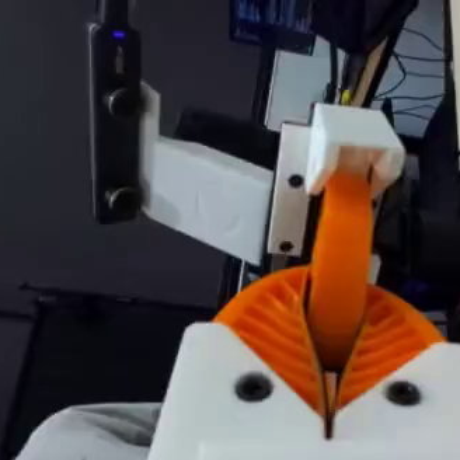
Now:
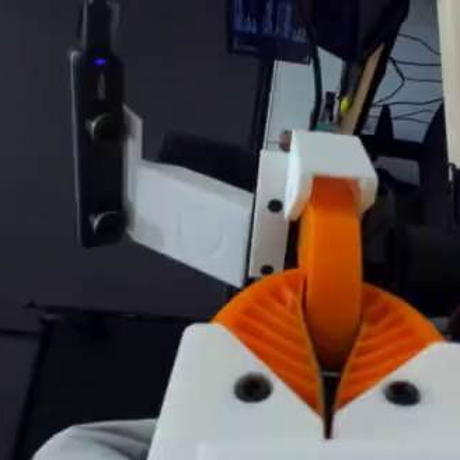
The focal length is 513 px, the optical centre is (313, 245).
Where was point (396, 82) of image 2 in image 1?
[397, 76]
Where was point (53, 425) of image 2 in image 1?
[48, 405]
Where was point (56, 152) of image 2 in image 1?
[54, 134]
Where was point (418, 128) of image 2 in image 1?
[419, 123]
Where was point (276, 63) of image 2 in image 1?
[278, 53]
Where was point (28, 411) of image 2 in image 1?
[21, 394]
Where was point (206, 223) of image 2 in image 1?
[226, 199]
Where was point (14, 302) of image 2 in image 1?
[8, 284]
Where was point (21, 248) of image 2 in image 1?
[17, 231]
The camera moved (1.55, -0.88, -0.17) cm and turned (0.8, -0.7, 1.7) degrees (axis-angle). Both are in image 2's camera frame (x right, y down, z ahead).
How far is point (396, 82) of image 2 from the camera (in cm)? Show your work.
Match in image 1: (397, 76)
Lens distortion: small
Corrected for the turn = (397, 76) rotated by (-0.8, 0.7, -1.7) degrees = (398, 81)
Parallax in x = 398 - 396 = 2 px, too small to triangulate
Depth by eye ≈ 236.7 cm
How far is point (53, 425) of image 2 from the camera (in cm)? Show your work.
Match in image 1: (48, 405)
Lens distortion: small
Corrected for the turn = (48, 405) rotated by (-0.8, 0.7, -1.7) degrees = (60, 420)
Parallax in x = 60 - 53 = 7 px, too small to triangulate
Depth by eye ≈ 167.2 cm
